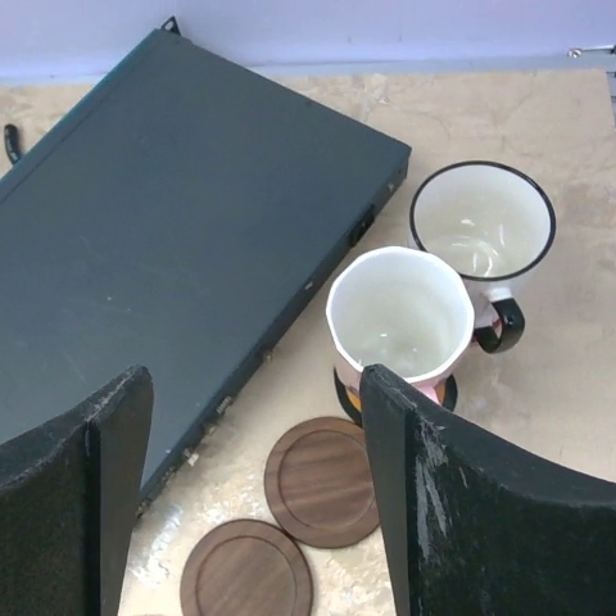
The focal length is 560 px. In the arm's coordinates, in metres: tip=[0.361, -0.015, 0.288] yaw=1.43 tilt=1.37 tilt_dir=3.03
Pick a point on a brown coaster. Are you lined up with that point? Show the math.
Brown coaster: pixel (245, 578)
Going straight down, the gripper lands at: (322, 511)
Gap right in the picture ≈ -0.054 m
Gap up in the picture ≈ -0.042 m
Picture right, in the arm's axes = (cos(yaw), sin(yaw)) = (cos(1.43), sin(1.43)) = (0.140, 0.990)
Picture up, in the arm's axes = (-sin(yaw), cos(yaw)) = (-0.990, 0.140)
Move = gap right · picture right + gap up · picture up = -0.054 · (0.140, 0.990) + (-0.042) · (-0.990, 0.140) = (0.034, -0.059) m
Target = tip + move = (0.361, -0.015) + (0.034, -0.059) = (0.395, -0.074) m
Distance to move = √(0.034² + (-0.059)²) = 0.068 m
Lined up (within 0.02 m)? 0.068 ≥ 0.02, so no
